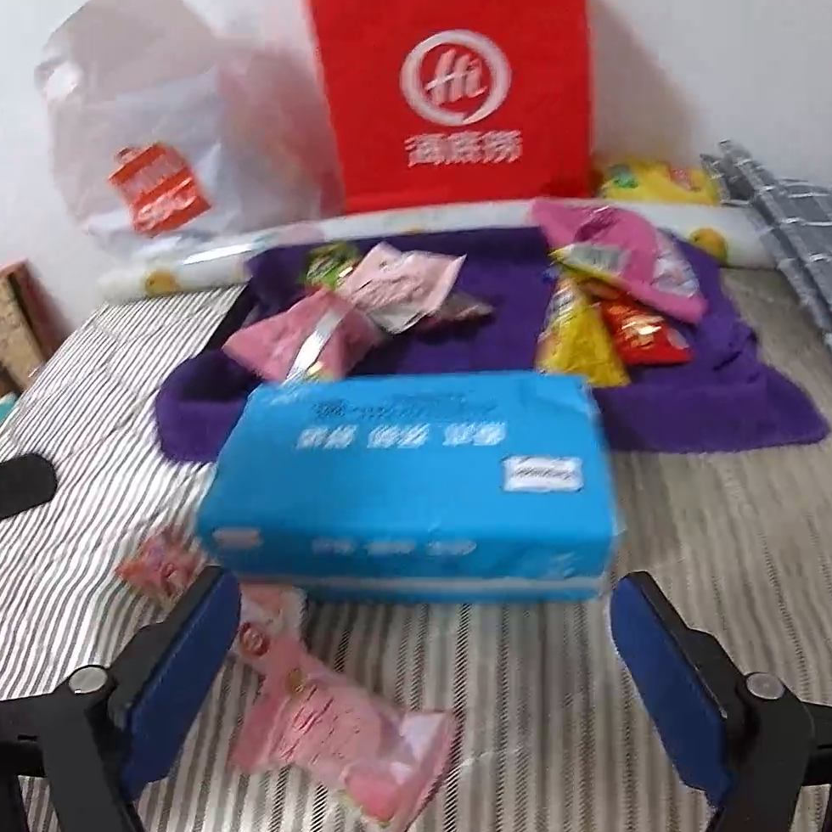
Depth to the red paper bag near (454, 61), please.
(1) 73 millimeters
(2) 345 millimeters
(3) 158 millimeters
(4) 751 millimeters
2
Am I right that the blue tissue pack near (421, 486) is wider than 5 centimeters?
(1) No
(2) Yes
2
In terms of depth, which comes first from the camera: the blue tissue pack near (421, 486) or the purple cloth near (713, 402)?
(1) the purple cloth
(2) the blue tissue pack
2
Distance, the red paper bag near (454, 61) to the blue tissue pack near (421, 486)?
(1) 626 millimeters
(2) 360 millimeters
2
